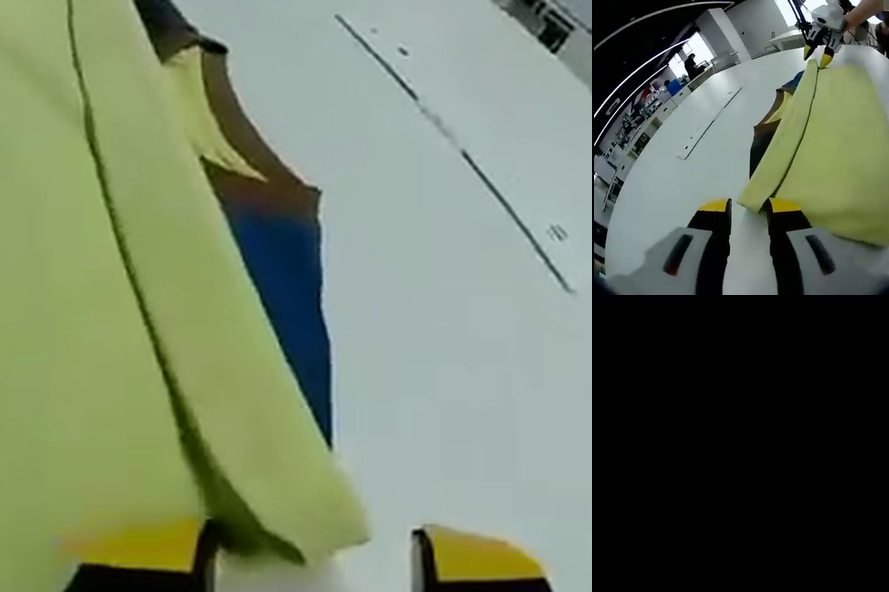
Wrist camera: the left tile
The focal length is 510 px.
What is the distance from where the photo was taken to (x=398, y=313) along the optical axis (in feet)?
0.655

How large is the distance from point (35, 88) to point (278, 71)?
144mm

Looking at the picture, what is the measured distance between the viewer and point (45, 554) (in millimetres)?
97

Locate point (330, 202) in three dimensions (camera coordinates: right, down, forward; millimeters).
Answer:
(16, -41, 223)

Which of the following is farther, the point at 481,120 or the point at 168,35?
the point at 481,120

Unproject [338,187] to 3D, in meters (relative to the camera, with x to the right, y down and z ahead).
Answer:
(0.020, -0.050, 0.231)

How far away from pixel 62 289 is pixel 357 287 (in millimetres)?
110

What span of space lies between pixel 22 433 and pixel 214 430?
1.99 inches

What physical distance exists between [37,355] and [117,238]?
0.164ft

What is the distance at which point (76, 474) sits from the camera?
0.366 ft

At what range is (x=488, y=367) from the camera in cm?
20.5

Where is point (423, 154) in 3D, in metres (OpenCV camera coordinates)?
(0.076, -0.084, 0.290)

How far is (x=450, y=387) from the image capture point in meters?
0.189

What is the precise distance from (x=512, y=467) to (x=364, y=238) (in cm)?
11.3

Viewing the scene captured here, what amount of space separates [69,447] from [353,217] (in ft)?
0.505

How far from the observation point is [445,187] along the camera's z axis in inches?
10.89

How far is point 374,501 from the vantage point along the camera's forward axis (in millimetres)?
148

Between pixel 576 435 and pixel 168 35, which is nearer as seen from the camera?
pixel 576 435

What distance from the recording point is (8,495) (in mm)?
100

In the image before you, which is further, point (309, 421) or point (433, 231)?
point (433, 231)

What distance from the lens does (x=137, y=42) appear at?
0.221m

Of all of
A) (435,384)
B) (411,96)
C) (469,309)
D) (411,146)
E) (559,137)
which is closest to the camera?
(435,384)

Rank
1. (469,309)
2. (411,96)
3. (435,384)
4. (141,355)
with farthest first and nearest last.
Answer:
(411,96) > (469,309) > (435,384) > (141,355)
